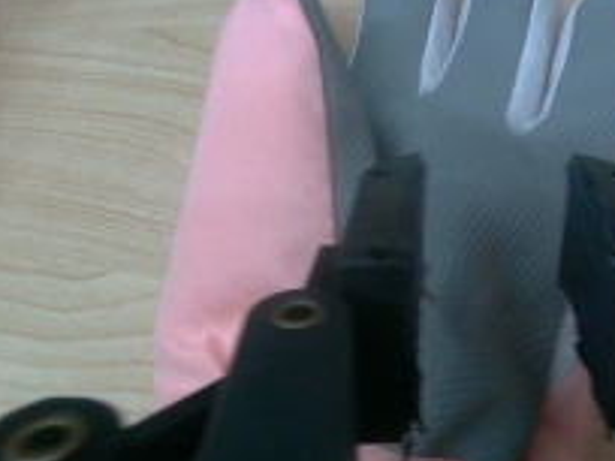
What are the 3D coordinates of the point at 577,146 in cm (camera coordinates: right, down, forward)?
(6.0, -1.9, 13.8)

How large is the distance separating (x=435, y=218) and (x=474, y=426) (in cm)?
4.6

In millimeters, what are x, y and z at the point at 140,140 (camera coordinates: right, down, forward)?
(-55, -31, 232)

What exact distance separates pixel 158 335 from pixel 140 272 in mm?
27

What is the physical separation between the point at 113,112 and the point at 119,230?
0.050 metres

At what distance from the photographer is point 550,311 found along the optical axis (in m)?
0.115

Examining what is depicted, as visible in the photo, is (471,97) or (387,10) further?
(387,10)

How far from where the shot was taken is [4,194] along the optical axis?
24.6cm

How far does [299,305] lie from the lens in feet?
0.246

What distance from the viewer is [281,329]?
0.071 metres

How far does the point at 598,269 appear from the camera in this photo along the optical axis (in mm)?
82

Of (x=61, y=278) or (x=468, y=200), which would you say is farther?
(x=61, y=278)

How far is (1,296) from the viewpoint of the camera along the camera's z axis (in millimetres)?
224

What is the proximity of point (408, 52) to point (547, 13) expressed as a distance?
1.51 inches

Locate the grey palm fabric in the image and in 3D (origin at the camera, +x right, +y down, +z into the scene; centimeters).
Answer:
(501, 49), at (5.0, -4.7, 16.0)

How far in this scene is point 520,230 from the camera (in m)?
0.128

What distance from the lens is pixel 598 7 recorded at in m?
0.152

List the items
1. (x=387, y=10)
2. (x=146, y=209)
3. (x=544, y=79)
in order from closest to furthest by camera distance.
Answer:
(x=544, y=79)
(x=387, y=10)
(x=146, y=209)
